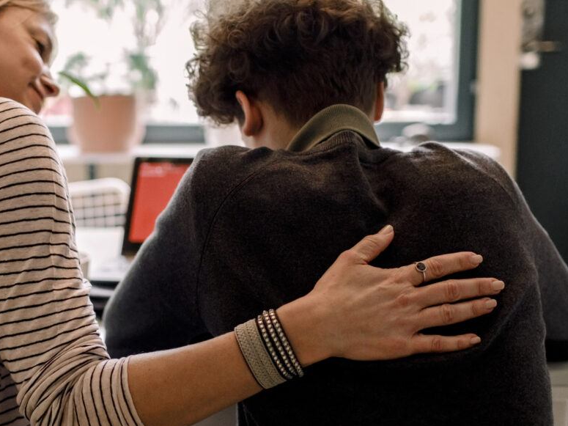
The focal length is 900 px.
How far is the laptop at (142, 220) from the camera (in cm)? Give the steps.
Edge pixels: (166, 156), (94, 285)
Real span ≈ 32.5 cm
Span in pixels = √((166 − 94)² + (285 − 156)²) = 148 px
Distance = focal length × real span ÷ span in pixels = 900 × 32.5 ÷ 148 = 197.6 cm
